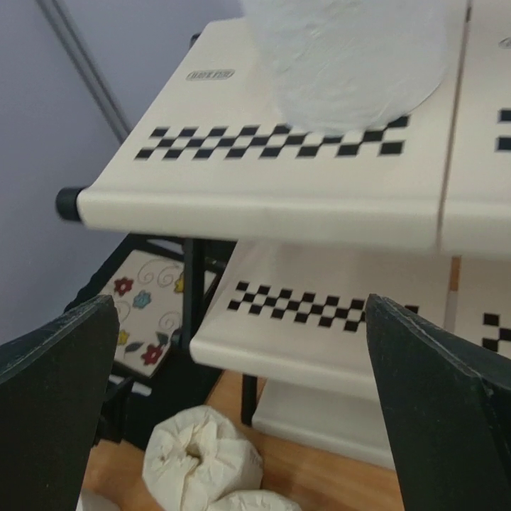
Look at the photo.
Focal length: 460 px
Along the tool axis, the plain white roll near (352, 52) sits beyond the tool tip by 15 cm.
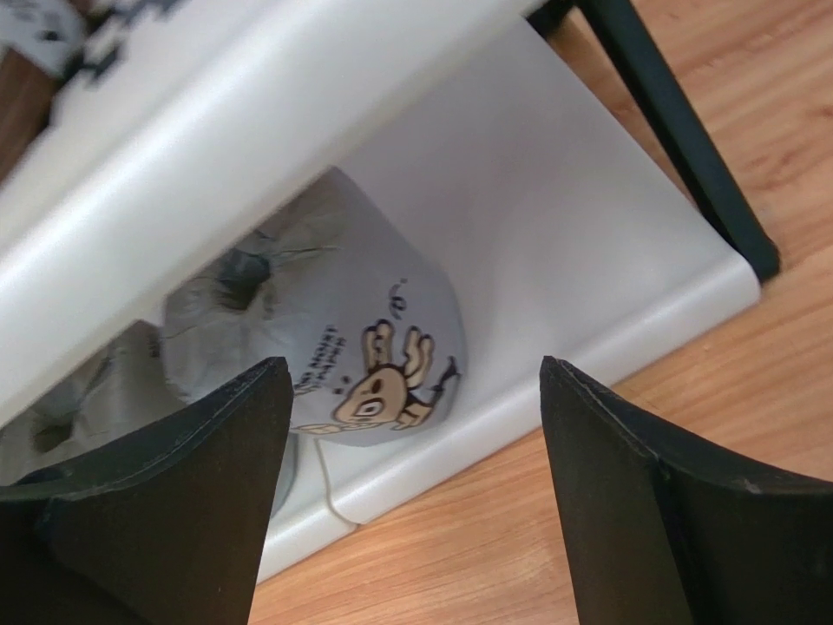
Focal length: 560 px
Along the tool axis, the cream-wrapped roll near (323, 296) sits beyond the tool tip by 5 cm.
